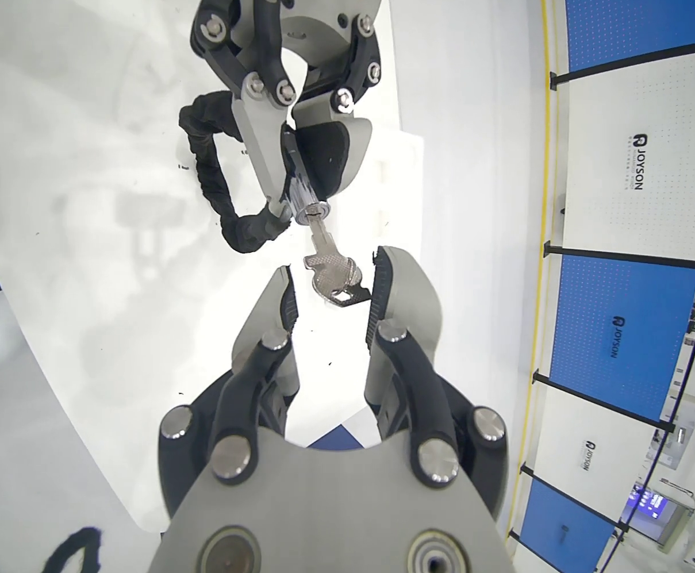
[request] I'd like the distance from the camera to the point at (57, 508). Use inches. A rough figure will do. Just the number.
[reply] 32
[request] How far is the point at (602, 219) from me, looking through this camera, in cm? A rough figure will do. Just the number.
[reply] 218
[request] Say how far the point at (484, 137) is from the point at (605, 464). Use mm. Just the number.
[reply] 3473
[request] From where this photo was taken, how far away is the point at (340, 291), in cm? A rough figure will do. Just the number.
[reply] 13
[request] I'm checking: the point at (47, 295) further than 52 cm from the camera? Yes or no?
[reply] No.
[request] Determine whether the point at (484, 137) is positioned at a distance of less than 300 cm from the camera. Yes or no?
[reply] Yes.
